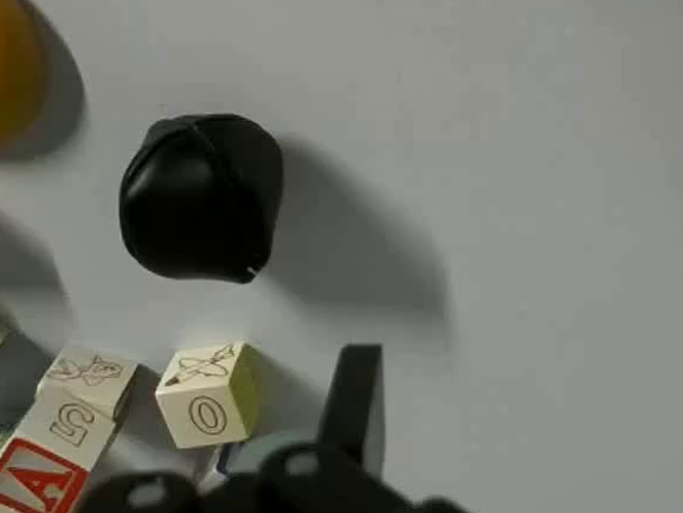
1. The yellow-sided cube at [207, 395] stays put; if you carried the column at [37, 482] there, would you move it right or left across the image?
right
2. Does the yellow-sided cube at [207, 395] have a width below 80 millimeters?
yes
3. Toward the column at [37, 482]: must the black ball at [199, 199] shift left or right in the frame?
left
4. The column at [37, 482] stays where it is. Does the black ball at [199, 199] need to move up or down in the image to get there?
down
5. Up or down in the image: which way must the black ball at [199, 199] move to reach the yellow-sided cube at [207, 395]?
down
